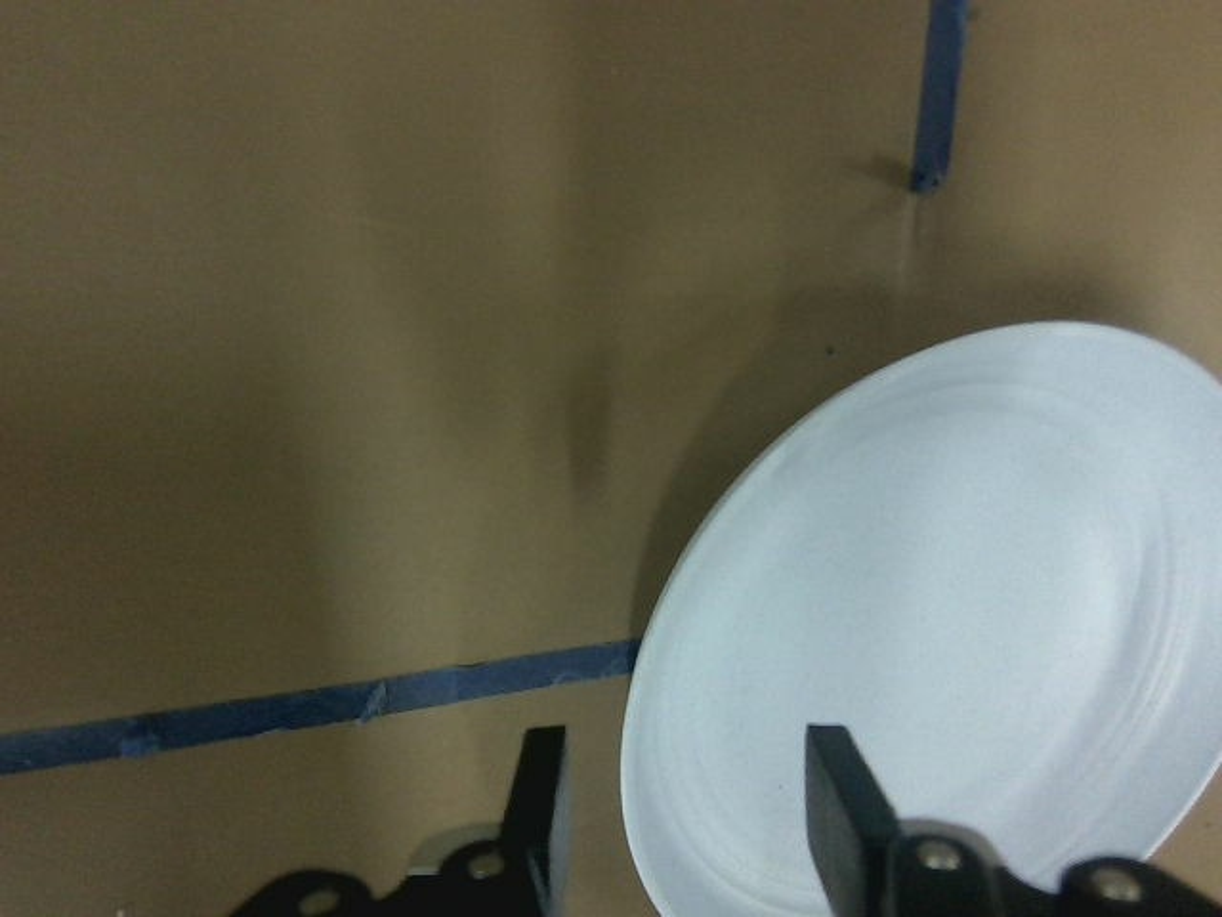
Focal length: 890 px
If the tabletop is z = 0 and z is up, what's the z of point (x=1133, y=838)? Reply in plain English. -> It's 25 mm up.
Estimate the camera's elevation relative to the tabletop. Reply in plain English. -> It's 190 mm up.
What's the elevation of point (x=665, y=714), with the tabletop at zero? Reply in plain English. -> Its height is 16 mm.
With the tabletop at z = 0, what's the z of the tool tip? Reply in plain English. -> The drop is 67 mm.
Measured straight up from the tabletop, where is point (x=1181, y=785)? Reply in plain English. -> It's 26 mm up.
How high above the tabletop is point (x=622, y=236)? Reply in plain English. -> It's 0 mm up.
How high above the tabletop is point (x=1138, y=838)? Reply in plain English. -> It's 26 mm up.
